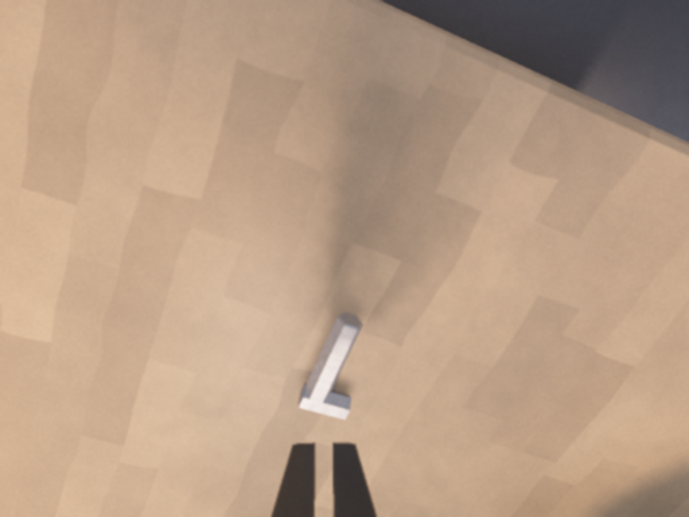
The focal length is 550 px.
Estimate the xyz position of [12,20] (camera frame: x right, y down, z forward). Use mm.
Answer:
(-70, -50, 116)

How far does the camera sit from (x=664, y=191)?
0.451ft

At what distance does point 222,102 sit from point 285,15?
0.93 inches

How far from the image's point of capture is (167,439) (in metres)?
0.175

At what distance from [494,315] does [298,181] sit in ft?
0.220

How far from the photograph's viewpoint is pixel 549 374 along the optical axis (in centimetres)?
16.5

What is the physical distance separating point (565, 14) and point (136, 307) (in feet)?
2.374

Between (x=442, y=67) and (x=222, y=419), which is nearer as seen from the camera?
(x=442, y=67)

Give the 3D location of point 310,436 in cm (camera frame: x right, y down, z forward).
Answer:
(-1.1, 5.7, 17.6)

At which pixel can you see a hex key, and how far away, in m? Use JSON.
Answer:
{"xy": [329, 369], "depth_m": 0.154}

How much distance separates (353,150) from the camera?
131 millimetres

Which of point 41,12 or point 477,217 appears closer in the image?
point 41,12

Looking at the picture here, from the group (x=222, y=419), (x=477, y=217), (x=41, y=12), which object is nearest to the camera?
(x=41, y=12)

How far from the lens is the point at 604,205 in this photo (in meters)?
0.139

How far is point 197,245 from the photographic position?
0.142m

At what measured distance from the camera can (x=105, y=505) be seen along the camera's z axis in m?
0.189

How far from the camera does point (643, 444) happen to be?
0.592ft

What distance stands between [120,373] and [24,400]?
3.2 centimetres
